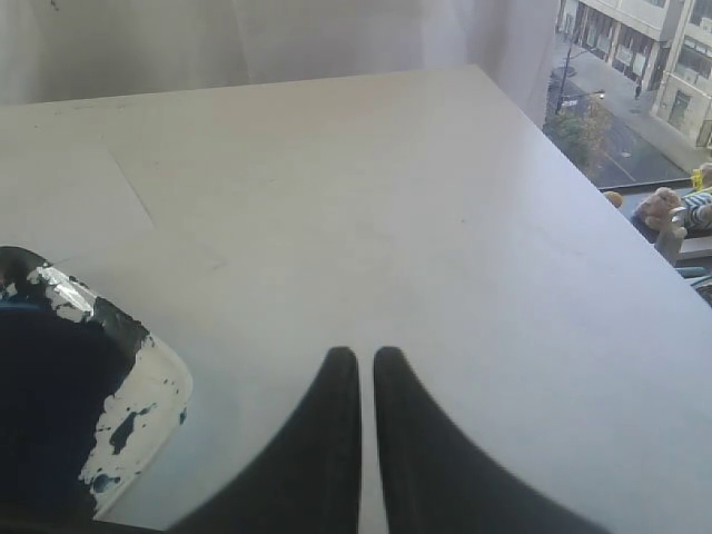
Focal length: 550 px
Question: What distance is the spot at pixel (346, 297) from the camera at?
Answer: 37.6 centimetres

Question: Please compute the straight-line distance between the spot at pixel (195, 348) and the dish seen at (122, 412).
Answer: 5.6 centimetres

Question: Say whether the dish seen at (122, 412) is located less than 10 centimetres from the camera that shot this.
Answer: Nope

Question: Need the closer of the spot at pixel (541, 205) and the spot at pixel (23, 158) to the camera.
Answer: The spot at pixel (541, 205)

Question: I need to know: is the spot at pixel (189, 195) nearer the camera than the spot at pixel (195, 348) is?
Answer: Nope

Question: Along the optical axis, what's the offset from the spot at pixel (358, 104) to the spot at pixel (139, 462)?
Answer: -36.8 centimetres

